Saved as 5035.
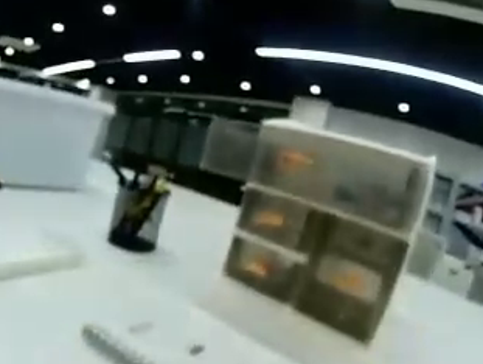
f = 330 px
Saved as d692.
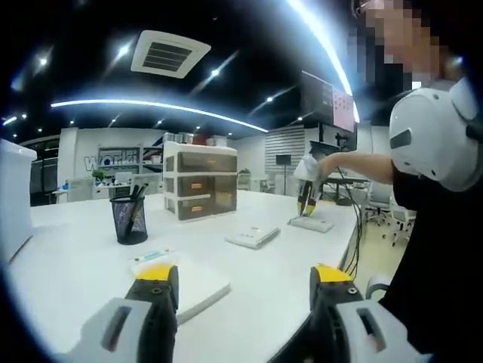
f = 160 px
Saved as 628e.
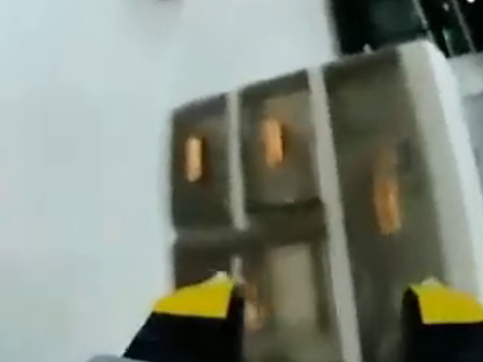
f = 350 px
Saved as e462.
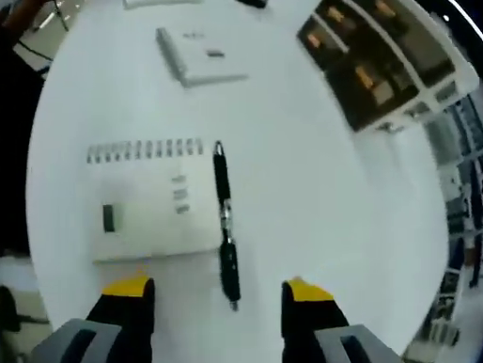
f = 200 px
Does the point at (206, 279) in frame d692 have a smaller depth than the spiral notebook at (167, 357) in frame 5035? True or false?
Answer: True
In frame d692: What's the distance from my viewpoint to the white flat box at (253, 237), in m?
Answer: 0.33 metres
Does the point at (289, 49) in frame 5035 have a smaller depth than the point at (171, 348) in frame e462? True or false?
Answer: False
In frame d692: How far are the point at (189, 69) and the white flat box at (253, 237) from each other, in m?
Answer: 2.53 metres
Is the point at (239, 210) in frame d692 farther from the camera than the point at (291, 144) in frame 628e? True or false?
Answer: True
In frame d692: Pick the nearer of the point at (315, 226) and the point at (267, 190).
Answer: The point at (315, 226)
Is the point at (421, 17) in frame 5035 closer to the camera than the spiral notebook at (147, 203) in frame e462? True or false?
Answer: False
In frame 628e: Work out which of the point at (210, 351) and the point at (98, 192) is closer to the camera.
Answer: The point at (210, 351)
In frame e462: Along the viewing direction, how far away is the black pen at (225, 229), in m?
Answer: 0.16 metres
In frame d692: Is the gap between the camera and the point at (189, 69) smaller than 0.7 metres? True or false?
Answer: False
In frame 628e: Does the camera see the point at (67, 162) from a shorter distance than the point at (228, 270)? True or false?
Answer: True
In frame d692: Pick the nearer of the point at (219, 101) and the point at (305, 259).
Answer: The point at (305, 259)
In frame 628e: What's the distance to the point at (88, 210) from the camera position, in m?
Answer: 0.22 metres
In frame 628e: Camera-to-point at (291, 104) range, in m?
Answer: 0.25 metres
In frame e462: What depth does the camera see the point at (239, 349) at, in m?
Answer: 0.14 metres
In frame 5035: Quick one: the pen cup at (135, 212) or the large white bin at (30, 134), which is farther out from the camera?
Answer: The large white bin
